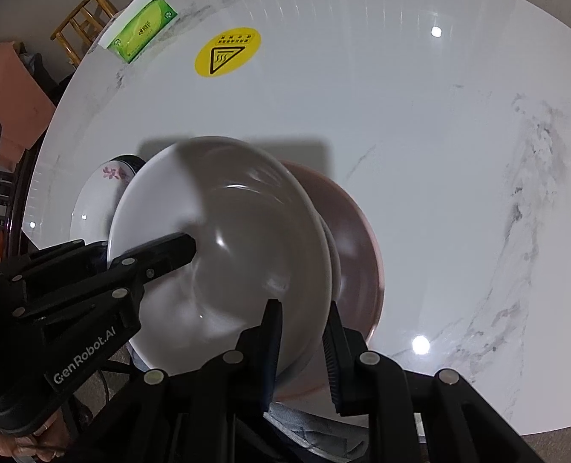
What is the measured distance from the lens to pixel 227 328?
0.16 metres

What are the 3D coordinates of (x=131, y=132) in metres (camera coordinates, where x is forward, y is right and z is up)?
(0.312, -0.223, 0.143)

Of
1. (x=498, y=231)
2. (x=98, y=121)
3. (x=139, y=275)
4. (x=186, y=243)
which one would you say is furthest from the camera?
(x=98, y=121)

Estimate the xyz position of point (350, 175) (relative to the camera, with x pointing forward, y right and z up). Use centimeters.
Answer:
(22.2, 5.7, 4.9)

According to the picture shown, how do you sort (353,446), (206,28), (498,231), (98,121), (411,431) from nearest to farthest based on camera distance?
(411,431) → (498,231) → (353,446) → (206,28) → (98,121)

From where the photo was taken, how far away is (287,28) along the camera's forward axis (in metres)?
0.26

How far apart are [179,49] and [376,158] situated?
35.0cm

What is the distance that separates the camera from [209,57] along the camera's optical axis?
0.956 ft

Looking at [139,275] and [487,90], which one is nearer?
[139,275]

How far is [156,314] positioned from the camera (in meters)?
0.14

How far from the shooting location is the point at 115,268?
10.3 centimetres

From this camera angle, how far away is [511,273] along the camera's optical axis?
6.66 inches

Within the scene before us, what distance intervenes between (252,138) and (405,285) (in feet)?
0.66

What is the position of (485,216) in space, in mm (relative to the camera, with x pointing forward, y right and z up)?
(183, 178, 14)

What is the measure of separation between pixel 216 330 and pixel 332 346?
0.315 ft

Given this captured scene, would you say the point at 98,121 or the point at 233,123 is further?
the point at 98,121

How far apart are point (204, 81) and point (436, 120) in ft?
0.90

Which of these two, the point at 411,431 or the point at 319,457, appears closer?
the point at 411,431

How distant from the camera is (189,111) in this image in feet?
0.93

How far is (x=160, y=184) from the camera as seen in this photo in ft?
0.39

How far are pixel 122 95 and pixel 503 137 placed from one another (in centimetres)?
53.9

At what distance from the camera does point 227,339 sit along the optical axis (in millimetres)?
152

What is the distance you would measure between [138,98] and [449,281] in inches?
18.24
